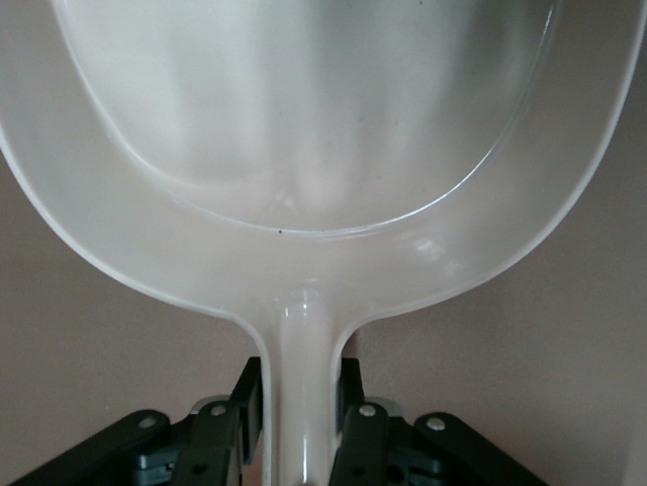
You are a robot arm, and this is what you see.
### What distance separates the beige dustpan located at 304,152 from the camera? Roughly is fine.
About 18 cm.

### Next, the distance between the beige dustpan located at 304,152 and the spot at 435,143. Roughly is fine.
Just about 6 cm.

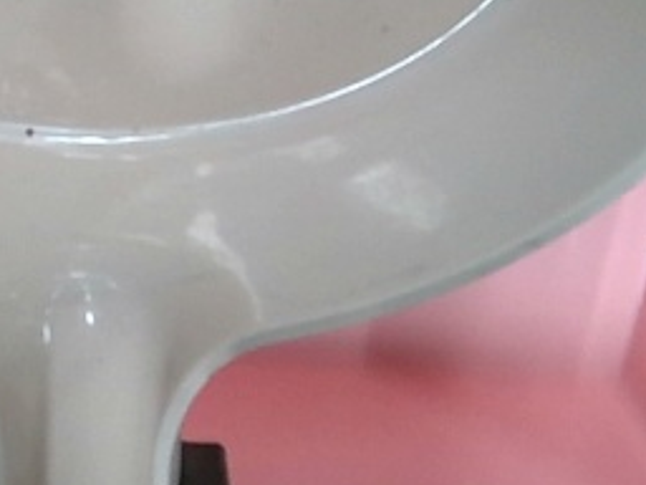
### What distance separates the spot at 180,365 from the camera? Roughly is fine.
About 14 cm.

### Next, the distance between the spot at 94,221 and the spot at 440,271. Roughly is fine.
Just about 6 cm.

